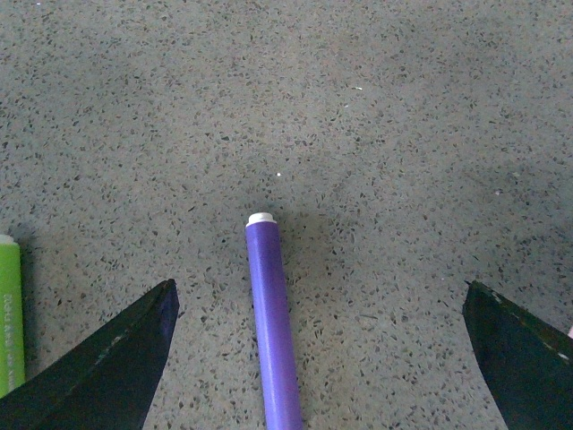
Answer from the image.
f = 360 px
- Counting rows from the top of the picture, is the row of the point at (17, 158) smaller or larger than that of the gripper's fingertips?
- smaller
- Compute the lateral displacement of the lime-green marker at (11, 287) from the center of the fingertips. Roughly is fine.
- left by 5 inches
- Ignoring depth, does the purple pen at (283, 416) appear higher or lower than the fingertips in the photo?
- lower
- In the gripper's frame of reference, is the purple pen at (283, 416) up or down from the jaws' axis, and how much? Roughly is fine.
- down by 3 inches
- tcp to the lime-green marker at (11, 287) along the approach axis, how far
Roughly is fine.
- 2 inches
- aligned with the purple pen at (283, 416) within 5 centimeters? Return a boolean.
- false
